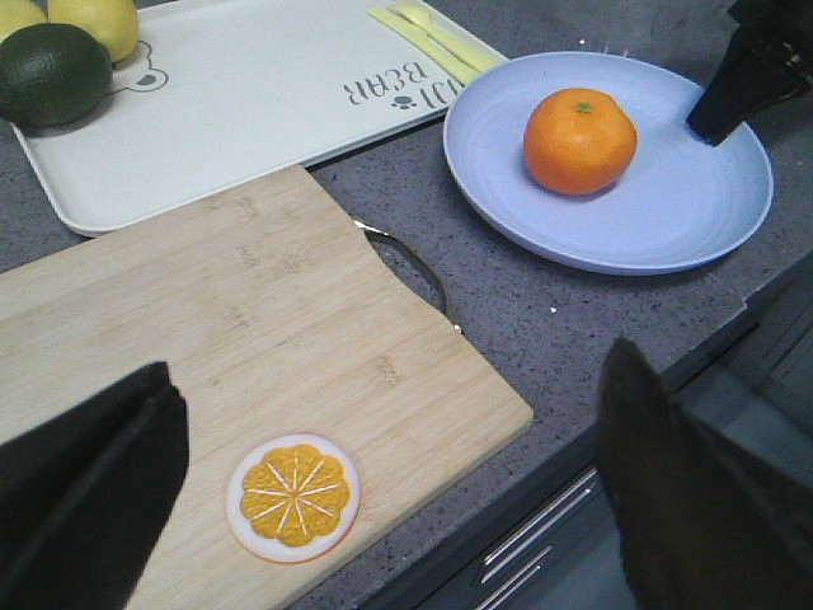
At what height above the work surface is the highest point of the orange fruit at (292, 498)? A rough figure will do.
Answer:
roughly 2 cm
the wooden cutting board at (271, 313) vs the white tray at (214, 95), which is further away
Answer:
the white tray
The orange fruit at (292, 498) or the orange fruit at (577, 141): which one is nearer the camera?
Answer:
the orange fruit at (292, 498)
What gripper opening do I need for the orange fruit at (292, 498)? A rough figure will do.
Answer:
roughly 6 cm
